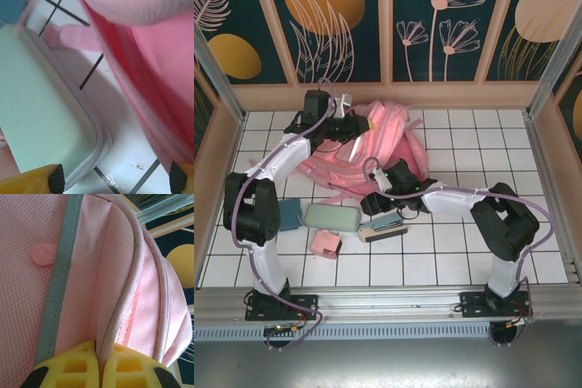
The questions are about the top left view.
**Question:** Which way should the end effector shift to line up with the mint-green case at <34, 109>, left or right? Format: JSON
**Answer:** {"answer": "left"}

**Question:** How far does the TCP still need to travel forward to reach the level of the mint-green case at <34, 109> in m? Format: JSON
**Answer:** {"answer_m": 0.064}

